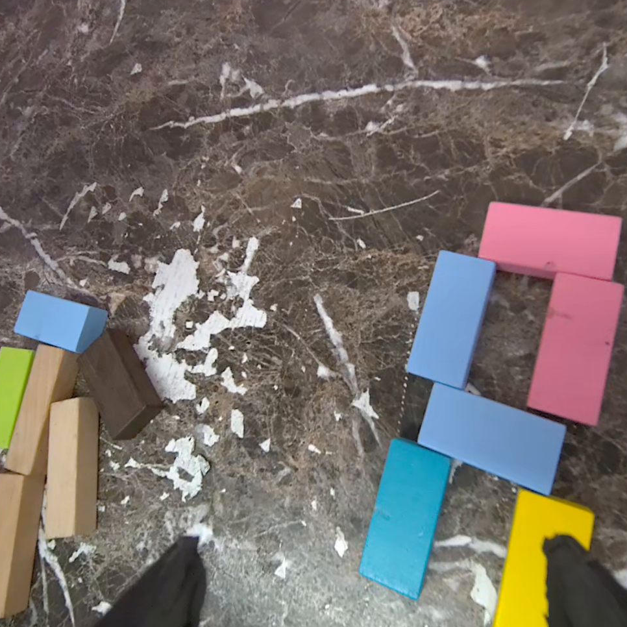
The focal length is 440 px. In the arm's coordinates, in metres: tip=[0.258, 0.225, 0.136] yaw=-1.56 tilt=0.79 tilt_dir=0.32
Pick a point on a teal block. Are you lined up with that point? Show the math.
Teal block: at (405, 517)
Going straight down, the gripper lands at: (450, 500)
Gap right in the picture ≈ -0.019 m
Gap up in the picture ≈ -0.006 m
Picture right, in the arm's axes = (cos(yaw), sin(yaw)) = (cos(-1.56), sin(-1.56)) = (0.011, -1.000)
Picture up, in the arm's axes = (-sin(yaw), cos(yaw)) = (1.000, 0.011)
Move = gap right · picture right + gap up · picture up = -0.019 · (0.011, -1.000) + (-0.006) · (1.000, 0.011) = (-0.006, 0.019) m
Target = tip + move = (0.258, 0.225) + (-0.006, 0.019) = (0.252, 0.244) m
Length of the move = √((-0.006)² + 0.019²) = 0.01992 m
Lined up (within 0.02 m)? 0.01992 < 0.02, so yes
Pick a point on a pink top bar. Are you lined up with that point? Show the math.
Pink top bar: at (550, 239)
Going straight down, the gripper lands at: (450, 500)
Gap right in the picture ≈ 0.054 m
Gap up in the picture ≈ 0.112 m
Picture right, in the arm's axes = (cos(yaw), sin(yaw)) = (cos(-1.56), sin(-1.56)) = (0.011, -1.000)
Picture up, in the arm's axes = (-sin(yaw), cos(yaw)) = (1.000, 0.011)
Move = gap right · picture right + gap up · picture up = 0.054 · (0.011, -1.000) + 0.112 · (1.000, 0.011) = (0.113, -0.053) m
Target = tip + move = (0.258, 0.225) + (0.113, -0.053) = (0.371, 0.172) m
Length of the move = √(0.113² + (-0.053)²) = 0.125 m
Lined up (within 0.02 m)? 0.125 ≥ 0.02, so no
